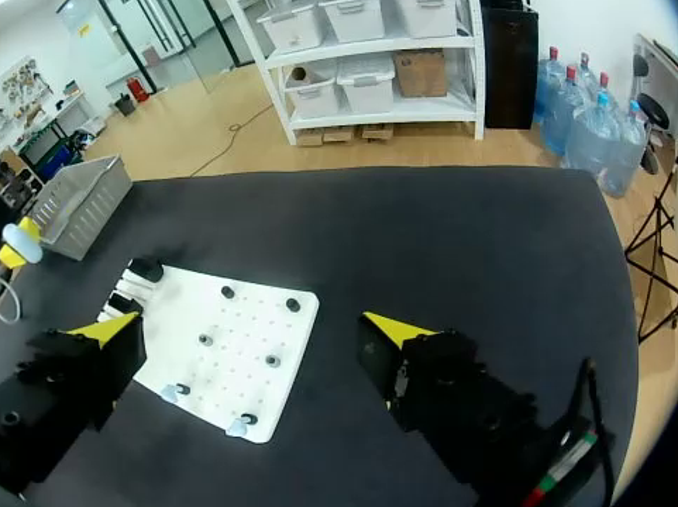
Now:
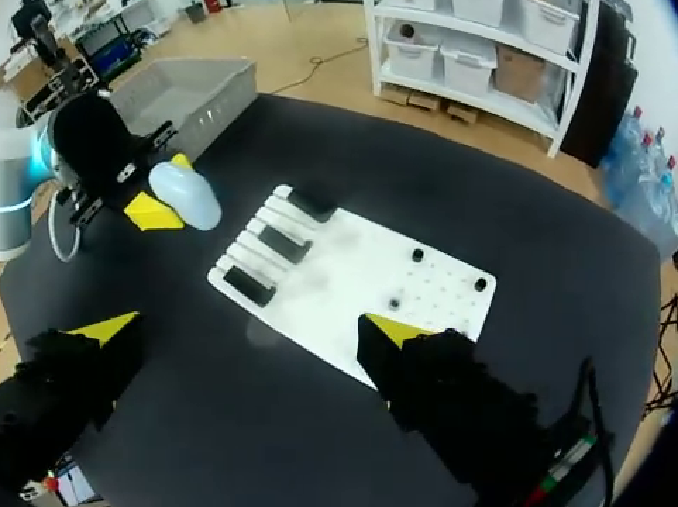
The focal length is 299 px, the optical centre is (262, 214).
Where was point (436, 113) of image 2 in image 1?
[352, 142]
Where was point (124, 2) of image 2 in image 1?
[58, 105]
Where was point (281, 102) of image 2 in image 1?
[152, 186]
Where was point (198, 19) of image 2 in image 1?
[128, 111]
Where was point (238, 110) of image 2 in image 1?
[115, 203]
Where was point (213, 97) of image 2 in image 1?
[86, 197]
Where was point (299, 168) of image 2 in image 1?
[149, 240]
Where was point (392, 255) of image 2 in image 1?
[207, 297]
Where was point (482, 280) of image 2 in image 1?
[290, 301]
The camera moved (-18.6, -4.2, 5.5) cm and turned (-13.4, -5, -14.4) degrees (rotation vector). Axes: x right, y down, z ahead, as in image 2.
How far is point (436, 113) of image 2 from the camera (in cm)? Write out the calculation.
Match in image 1: (352, 142)
Lens distortion: too large to triangulate
Depth ~ 138.5 cm
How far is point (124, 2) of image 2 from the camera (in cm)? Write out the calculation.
Match in image 1: (58, 105)
Lens distortion: too large to triangulate
Depth ~ 274.0 cm
